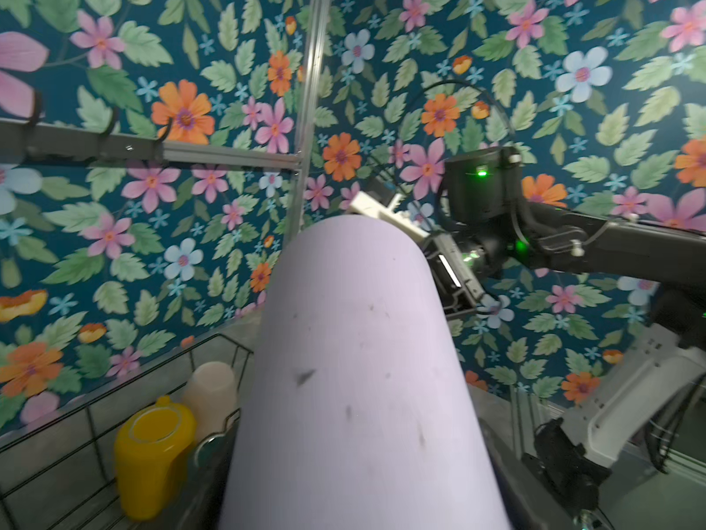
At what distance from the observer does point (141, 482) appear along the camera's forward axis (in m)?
0.34

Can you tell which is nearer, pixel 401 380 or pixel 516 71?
pixel 401 380

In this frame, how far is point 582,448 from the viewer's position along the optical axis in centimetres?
37.4

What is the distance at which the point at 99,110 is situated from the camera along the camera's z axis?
446 millimetres

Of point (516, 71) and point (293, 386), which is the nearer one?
point (293, 386)

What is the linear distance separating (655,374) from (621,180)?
1.393 feet

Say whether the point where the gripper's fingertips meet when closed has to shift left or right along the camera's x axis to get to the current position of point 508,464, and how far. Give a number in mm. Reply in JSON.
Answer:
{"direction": "right", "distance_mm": 39}

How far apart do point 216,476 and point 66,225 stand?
55.2 cm

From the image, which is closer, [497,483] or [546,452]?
[497,483]

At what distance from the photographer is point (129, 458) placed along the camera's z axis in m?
0.33

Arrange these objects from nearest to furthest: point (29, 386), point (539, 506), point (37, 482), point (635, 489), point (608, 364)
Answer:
point (539, 506), point (37, 482), point (29, 386), point (635, 489), point (608, 364)

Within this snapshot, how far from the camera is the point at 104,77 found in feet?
1.45

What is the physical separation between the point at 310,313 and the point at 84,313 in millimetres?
614

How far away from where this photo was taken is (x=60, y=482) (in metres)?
0.40

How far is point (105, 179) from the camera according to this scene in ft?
1.59

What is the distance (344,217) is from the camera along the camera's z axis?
0.425ft

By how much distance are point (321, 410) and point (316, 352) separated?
1.4cm

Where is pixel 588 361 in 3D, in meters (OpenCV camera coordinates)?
(0.559, 0.213, 0.674)

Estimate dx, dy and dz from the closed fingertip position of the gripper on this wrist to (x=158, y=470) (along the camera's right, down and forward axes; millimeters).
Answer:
(-222, 166, 248)

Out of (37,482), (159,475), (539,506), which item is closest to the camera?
(539,506)

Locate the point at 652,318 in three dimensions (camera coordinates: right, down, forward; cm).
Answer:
(35.2, 5.9, 33.1)

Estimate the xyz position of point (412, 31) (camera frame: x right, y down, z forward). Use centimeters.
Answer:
(13.9, -50.4, 68.5)

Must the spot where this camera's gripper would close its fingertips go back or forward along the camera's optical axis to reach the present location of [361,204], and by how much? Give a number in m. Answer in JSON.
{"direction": "forward", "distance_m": 0.190}

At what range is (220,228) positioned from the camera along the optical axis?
2.342 feet

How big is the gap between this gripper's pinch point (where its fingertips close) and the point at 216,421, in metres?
0.42

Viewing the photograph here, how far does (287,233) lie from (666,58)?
36.02 inches
